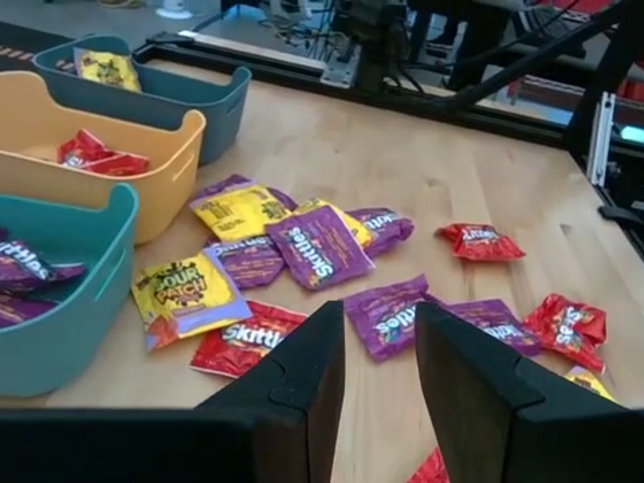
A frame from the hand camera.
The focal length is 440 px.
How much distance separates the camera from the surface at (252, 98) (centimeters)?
Close to 68.0 cm.
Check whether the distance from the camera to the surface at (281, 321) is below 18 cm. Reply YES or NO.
NO.
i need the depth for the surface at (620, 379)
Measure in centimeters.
Roughly 34.7 cm.
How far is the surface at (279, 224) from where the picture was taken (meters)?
Close to 0.413 m.
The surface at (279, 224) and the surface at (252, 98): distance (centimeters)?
Close to 34.3 cm.
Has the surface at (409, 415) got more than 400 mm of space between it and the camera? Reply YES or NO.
NO.
